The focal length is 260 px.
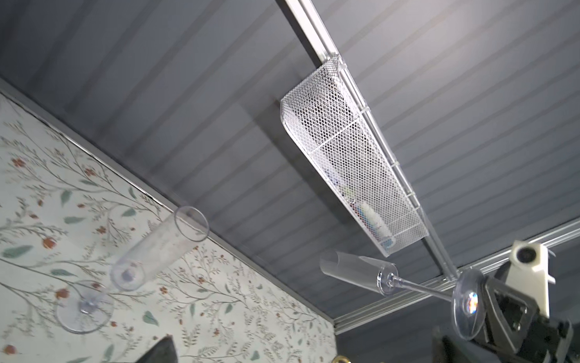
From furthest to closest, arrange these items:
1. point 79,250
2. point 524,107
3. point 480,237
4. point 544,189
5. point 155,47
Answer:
point 480,237, point 544,189, point 524,107, point 155,47, point 79,250

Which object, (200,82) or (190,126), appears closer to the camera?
(200,82)

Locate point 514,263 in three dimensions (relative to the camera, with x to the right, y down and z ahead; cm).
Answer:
(29.6, 10.0, 32.2)

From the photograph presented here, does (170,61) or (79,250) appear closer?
(79,250)

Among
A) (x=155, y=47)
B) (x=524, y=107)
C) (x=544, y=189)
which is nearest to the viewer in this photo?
(x=155, y=47)

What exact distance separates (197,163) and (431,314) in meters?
0.827

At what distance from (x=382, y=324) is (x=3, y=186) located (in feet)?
3.290

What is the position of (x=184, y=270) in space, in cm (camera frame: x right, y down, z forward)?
(-22.2, 17.7, 56.1)

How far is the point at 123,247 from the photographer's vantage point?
19.10 inches

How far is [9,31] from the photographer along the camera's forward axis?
0.462m

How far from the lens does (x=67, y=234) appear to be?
0.429 m

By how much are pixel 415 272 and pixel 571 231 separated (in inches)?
17.34

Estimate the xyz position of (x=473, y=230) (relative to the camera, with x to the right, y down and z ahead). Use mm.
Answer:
(531, 133, 719)

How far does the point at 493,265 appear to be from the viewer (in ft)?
2.504

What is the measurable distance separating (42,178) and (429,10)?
2.196 feet

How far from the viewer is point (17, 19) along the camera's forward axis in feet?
1.484

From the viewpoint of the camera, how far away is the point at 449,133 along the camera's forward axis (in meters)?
0.550

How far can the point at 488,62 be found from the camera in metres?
0.472

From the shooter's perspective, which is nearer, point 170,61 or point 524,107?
point 170,61

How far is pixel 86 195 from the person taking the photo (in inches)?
19.05

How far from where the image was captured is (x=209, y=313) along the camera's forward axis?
1.807ft

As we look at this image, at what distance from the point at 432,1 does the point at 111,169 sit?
64.5cm

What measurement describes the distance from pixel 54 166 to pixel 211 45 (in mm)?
323
